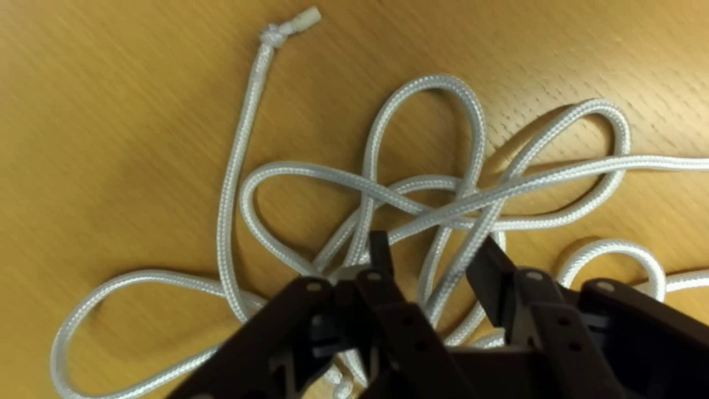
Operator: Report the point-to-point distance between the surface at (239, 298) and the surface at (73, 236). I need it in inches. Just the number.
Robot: 3.7
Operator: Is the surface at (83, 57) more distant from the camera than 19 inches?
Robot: No
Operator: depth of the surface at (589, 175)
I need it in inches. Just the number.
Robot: 6.9
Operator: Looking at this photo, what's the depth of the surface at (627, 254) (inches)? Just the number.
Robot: 7.2
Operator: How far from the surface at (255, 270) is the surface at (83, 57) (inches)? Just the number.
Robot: 5.3
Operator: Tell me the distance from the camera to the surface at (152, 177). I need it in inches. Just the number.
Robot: 8.0
